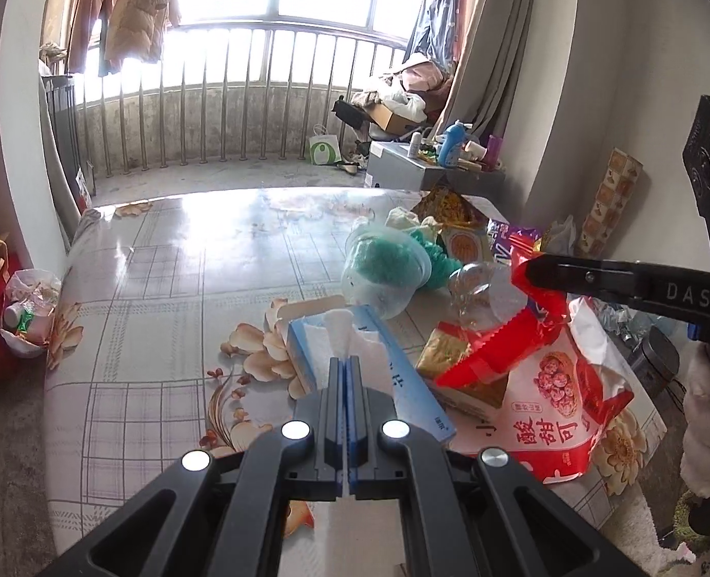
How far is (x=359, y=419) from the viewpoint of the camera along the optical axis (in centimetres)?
8.3

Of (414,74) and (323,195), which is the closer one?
(323,195)

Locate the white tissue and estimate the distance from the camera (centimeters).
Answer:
(346, 330), 13.9 centimeters

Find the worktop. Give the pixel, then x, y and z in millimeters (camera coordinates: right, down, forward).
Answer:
(174,275), at (-193, -14, 299)

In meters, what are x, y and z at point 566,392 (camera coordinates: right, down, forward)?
(0.206, 0.099, 0.244)

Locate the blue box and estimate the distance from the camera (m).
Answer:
(404,373), 0.216 m

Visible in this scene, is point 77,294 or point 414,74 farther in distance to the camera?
point 414,74

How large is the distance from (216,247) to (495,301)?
0.31 meters

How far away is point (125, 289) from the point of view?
26.7cm

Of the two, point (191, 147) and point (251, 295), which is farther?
point (191, 147)

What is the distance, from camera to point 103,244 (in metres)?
0.32

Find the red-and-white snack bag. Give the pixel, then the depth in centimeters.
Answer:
(550, 403), 24.1 centimeters

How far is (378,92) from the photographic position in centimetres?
150.2

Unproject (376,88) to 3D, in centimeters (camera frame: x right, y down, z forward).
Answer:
(13.8, -113.2, 152.6)

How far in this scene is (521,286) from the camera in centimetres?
15.7

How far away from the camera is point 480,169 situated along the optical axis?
117.4 cm

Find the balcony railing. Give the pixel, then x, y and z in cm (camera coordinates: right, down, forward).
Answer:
(235, 100), at (-80.2, -129.5, 177.7)

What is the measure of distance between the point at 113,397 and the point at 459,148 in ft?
4.12

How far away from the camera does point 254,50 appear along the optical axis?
1.58 meters

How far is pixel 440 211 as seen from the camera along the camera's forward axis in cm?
49.6

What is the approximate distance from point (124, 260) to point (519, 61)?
177.8 cm

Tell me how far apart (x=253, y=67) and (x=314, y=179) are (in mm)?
932
